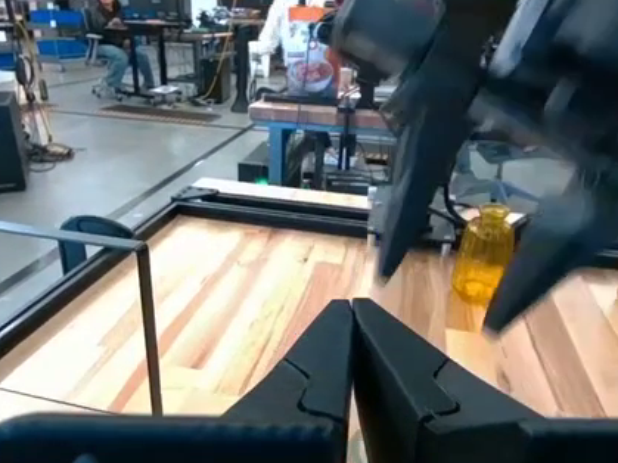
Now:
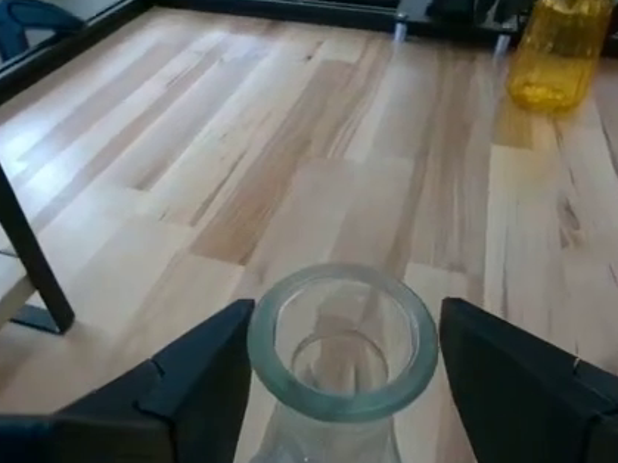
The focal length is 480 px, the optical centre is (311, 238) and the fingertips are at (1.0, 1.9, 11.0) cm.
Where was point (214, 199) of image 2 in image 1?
[253, 375]
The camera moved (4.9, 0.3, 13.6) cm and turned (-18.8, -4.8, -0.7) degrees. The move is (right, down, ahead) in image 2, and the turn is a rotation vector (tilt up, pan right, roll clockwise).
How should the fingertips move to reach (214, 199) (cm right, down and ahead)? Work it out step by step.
Same point in image 1: (253, 375)
Lens distortion: small
Corrected for the turn = (253, 375) rotated by (18.8, 4.8, 0.7) degrees = (295, 213)
Parallax in x = 295 - 214 = 81 px
Pixels from centre = 295 - 311 = -16 px
Depth = (focal length × move right - pixels from centre × move ahead) / parallax = (480 × 4.9 - (-16) × 13.6) / 81 = (2352 - (-217.6)) / 81 = 2569.6 / 81 = 31.7 cm
Right of the camera = (x - centre x) × depth / focal length = (214 - 311) × 31.7 / 480 = -6.4 cm
Down from the camera = (y - centre y) × depth / focal length = (199 - 238) × 31.7 / 480 = -2.6 cm
Offset = (right, down, depth) - fingertips = (-6.4, -2.6, 31.7) - (1.0, 1.9, 11.0) = (-7.4, -4.5, 20.7) cm
Between the fingers? no
